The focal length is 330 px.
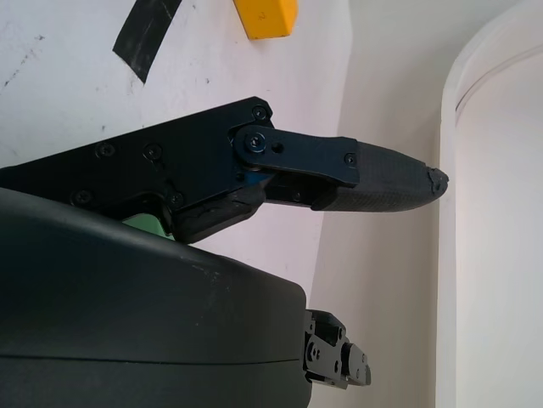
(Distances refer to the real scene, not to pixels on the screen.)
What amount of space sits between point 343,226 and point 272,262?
26.1cm

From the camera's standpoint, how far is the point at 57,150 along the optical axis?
0.160 m

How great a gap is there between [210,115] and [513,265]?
0.659 metres

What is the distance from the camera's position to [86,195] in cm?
7.3

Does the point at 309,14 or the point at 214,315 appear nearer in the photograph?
the point at 214,315

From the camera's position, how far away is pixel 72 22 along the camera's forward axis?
0.541 feet

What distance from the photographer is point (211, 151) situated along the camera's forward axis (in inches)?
3.29

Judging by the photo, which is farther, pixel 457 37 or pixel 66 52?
pixel 457 37

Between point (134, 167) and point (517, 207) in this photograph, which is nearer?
point (134, 167)

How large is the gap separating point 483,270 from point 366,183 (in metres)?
0.605

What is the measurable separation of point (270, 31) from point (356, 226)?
1.351 feet

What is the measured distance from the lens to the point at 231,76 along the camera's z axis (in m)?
0.317

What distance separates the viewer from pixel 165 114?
231 millimetres

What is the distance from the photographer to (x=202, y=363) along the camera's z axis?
0.225ft

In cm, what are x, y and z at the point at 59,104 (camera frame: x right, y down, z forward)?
(-10.6, -4.8, 16.0)

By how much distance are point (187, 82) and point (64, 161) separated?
7.87 inches

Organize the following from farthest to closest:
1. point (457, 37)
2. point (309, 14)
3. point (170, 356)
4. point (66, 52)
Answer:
point (457, 37) → point (309, 14) → point (66, 52) → point (170, 356)

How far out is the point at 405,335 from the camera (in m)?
0.571

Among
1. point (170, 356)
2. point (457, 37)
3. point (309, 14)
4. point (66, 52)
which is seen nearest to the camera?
point (170, 356)

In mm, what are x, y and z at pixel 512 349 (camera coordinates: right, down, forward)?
(379, 235, 537)

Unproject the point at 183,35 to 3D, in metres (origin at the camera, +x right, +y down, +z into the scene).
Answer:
(-0.071, -0.126, 0.247)

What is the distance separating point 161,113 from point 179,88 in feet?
0.095

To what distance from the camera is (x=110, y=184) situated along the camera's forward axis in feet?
0.245
